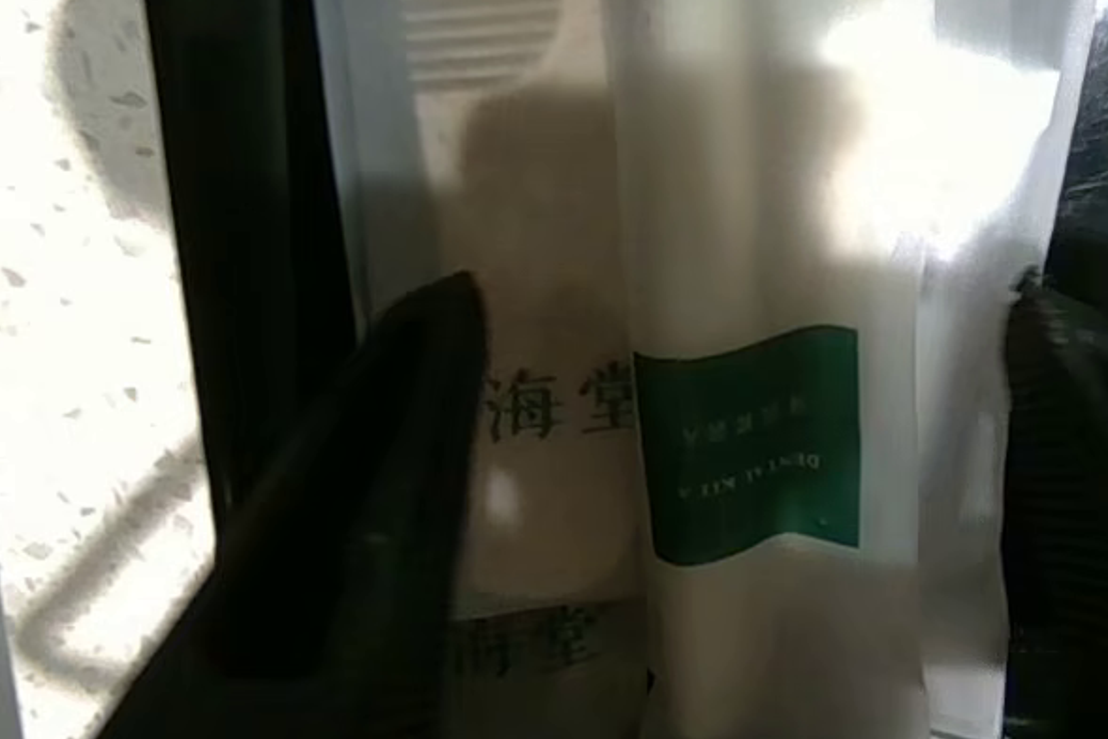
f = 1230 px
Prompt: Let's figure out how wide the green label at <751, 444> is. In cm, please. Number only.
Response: 1.6

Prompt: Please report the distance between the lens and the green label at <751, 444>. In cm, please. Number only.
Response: 9.1

